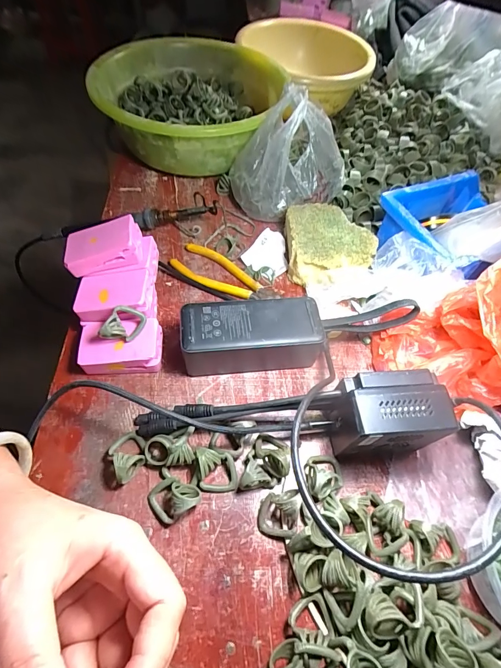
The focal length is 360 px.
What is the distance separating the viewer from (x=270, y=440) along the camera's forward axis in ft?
1.050

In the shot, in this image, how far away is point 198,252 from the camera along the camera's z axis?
442 mm

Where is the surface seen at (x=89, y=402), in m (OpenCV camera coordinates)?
(-0.147, 0.062, 0.330)

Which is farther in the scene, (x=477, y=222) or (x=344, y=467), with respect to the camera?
(x=477, y=222)

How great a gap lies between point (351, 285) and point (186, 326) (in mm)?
192

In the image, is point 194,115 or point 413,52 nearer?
point 194,115

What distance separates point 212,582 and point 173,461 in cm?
9.0

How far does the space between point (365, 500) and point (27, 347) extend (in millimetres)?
1514

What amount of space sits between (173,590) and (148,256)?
0.953ft

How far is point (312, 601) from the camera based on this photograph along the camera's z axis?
0.255m

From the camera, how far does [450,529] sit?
0.945 feet

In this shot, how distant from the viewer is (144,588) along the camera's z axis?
0.173 metres

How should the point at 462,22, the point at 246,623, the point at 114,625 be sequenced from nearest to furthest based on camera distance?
1. the point at 114,625
2. the point at 246,623
3. the point at 462,22

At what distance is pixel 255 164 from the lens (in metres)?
0.451

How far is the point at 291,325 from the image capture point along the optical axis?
0.336 m

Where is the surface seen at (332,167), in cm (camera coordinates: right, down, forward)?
(10.7, -21.8, 47.3)

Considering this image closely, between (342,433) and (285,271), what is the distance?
0.204m

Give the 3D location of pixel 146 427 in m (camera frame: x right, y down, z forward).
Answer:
(-0.089, 0.080, 0.310)

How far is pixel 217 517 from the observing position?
285mm

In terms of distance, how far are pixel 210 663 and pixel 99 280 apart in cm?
31.8

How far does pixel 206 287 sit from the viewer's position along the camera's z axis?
0.409 meters

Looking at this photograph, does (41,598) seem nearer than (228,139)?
Yes

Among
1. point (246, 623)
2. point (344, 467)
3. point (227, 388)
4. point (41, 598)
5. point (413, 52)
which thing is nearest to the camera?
point (41, 598)
